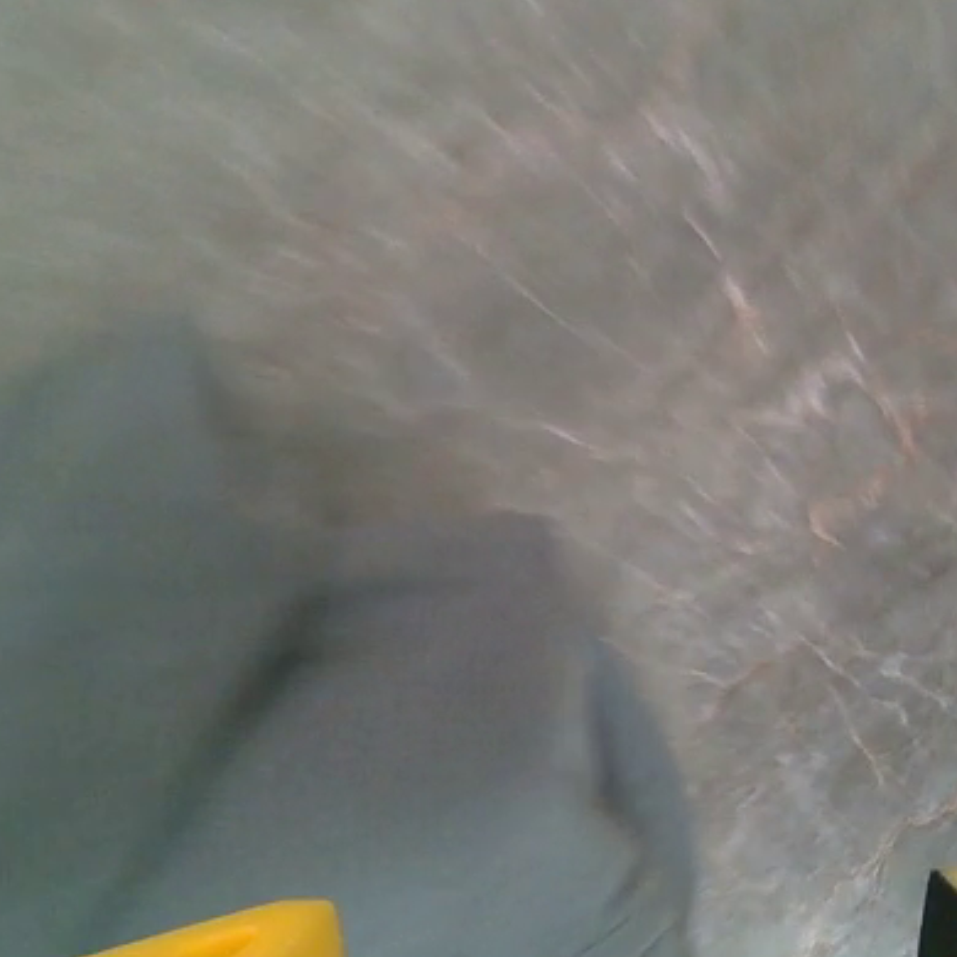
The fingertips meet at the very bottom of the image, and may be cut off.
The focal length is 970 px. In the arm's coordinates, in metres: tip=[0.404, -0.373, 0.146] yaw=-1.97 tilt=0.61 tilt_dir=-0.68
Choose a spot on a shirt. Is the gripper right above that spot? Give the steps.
Shirt: pixel (334, 784)
Going straight down, the gripper lands at: (529, 796)
Gap right in the image ≈ -0.041 m
Gap up in the image ≈ 0.004 m
Image right, in the arm's axes = (cos(yaw), sin(yaw)) = (cos(-1.97), sin(-1.97)) = (-0.389, -0.921)
Image up, in the arm's axes = (-sin(yaw), cos(yaw)) = (0.921, -0.389)
Move = gap right · image right + gap up · image up = -0.041 · (-0.389, -0.921) + 0.004 · (0.921, -0.389) = (0.020, 0.036) m
Target = tip + move = (0.404, -0.373) + (0.020, 0.036) = (0.424, -0.337) m
Distance to move = √(0.020² + 0.036²) = 0.041 m
Lined up (within 0.02 m)? 0.041 ≥ 0.02, so no
